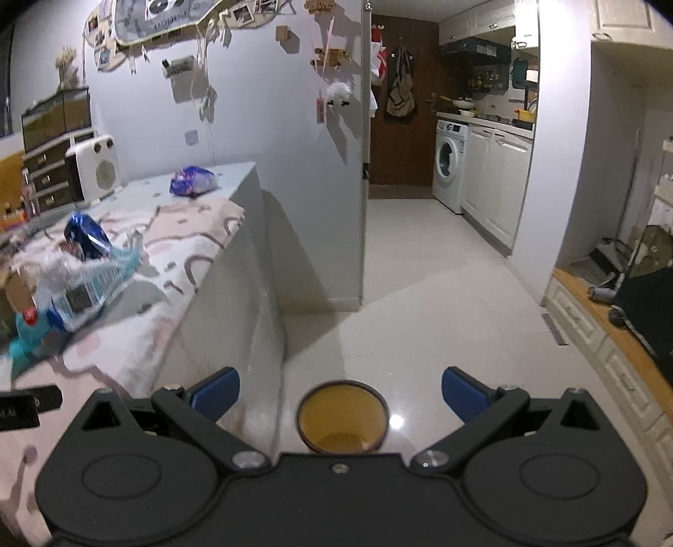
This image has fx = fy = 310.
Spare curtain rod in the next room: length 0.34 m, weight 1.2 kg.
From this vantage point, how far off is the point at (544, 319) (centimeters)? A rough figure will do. About 145 cm.
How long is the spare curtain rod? 0.34 m
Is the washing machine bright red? No, it's white.
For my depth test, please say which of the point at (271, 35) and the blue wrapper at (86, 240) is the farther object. The point at (271, 35), it's more distant.
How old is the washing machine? Can't tell from the photo.
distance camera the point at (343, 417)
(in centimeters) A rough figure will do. About 92 cm from the camera.
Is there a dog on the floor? No, there is no dog on the floor.
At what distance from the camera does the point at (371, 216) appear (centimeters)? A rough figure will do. 259 cm.
